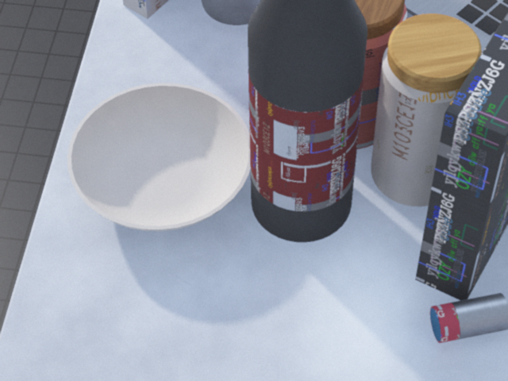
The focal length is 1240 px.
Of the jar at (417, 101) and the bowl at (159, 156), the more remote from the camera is the bowl.
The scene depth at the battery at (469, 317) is 84.7 centimeters.
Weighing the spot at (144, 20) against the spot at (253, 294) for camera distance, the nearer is the spot at (253, 294).
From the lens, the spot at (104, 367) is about 85.5 centimeters away.
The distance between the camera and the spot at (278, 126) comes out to 81.2 centimeters.
